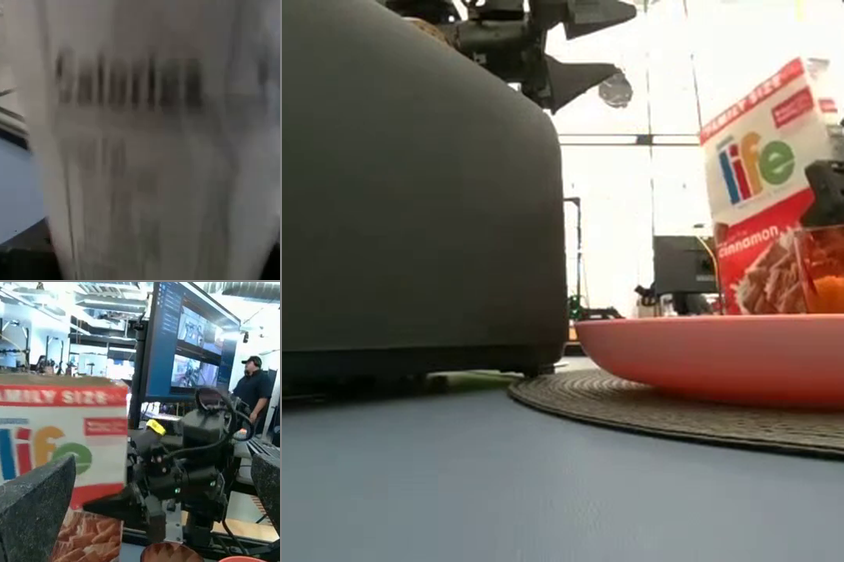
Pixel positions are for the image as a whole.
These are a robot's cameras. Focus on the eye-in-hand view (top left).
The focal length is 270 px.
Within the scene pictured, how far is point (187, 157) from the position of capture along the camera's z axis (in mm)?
42

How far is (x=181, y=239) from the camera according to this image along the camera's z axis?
0.05 m

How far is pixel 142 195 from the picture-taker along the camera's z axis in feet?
0.14

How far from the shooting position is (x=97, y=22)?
3.6 centimetres

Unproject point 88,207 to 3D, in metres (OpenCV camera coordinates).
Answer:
(-0.009, 0.011, 0.045)

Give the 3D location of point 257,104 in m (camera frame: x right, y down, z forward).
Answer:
(0.017, -0.005, 0.040)

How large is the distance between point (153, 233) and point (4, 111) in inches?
85.83

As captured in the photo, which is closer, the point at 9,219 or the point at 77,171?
the point at 77,171

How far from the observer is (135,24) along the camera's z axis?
3.6cm

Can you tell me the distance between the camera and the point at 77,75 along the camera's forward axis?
0.04 meters

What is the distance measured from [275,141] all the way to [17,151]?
0.36 m

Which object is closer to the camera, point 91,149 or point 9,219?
point 91,149

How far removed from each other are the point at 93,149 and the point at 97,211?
1.1 cm

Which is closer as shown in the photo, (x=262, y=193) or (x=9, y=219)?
(x=262, y=193)

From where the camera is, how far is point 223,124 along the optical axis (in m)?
0.04

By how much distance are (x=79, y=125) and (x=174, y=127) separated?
0.047ft

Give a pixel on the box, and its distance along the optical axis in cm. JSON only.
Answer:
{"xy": [165, 133], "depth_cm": 4.0}

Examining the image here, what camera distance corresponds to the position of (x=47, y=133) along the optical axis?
0.138ft
